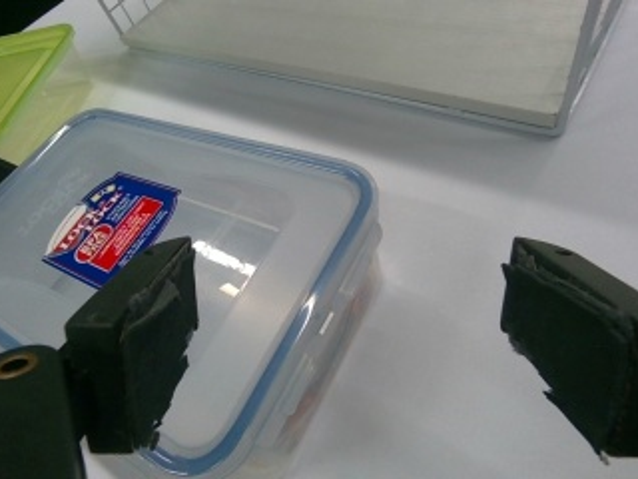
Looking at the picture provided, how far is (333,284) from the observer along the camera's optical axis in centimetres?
14.8

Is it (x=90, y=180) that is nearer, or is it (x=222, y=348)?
(x=222, y=348)

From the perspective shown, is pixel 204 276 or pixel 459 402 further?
pixel 459 402

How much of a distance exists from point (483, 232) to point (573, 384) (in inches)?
5.86

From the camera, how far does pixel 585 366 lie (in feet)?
0.244

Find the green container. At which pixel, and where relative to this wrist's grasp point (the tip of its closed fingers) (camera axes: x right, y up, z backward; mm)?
(0,84), offset (-268, 134, -237)

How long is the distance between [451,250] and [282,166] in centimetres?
9.6

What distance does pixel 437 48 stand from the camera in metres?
0.283

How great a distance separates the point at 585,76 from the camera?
0.253m

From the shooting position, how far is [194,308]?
9.3 cm

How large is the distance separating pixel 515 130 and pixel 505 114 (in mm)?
12

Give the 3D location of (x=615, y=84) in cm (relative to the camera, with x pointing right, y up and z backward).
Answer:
(17.0, 8.9, -24.9)

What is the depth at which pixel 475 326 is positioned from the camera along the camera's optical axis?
194 mm

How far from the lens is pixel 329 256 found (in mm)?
153

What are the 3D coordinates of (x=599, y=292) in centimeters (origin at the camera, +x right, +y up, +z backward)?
(4.7, -0.9, -7.3)

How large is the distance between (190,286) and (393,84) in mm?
225

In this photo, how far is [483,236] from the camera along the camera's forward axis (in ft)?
0.712

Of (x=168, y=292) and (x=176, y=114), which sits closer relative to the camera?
(x=168, y=292)
